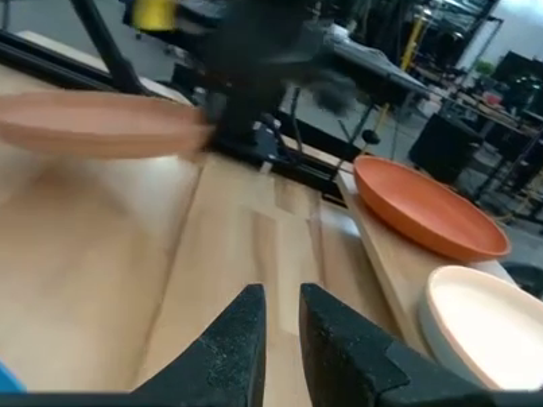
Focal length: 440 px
[request] The distance from the gripper fingertips to the pale peach plate at column 500, row 337 is what?
(A) 541 millimeters
(B) 325 millimeters
[reply] (B) 325 millimeters
